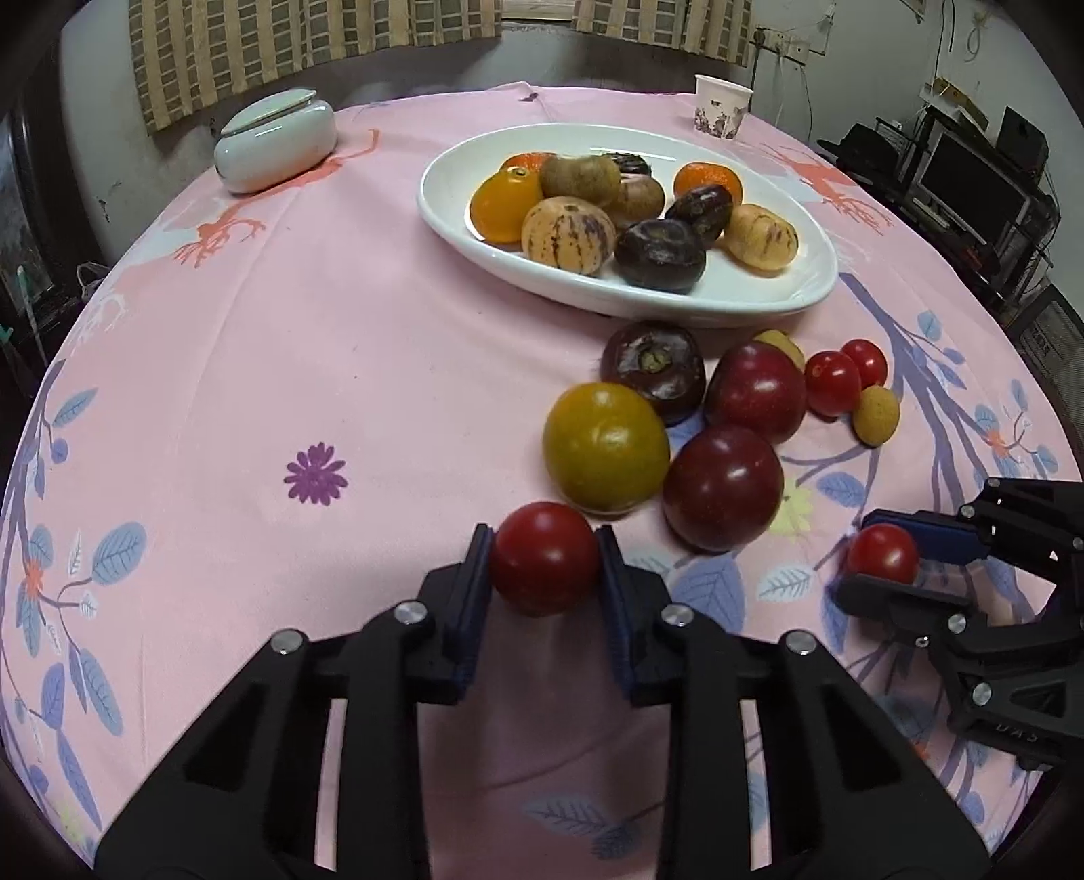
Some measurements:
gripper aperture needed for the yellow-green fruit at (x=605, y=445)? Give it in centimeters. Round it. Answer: 4 centimeters
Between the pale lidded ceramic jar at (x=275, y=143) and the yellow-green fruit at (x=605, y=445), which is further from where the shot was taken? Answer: The pale lidded ceramic jar
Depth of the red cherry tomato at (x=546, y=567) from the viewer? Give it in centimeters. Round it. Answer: 10 centimeters
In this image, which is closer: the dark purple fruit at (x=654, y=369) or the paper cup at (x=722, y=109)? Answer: The dark purple fruit
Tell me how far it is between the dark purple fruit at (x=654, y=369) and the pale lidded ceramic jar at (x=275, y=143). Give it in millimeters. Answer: 398 millimeters
